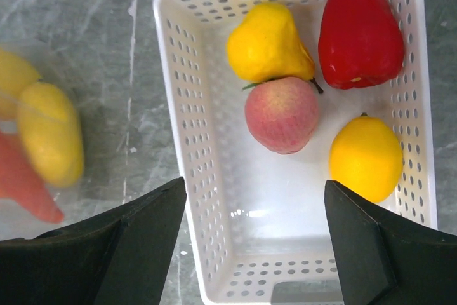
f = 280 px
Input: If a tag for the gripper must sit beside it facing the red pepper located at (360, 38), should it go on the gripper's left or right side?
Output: right
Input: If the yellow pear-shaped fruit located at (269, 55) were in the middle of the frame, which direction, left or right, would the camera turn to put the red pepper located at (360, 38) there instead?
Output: right
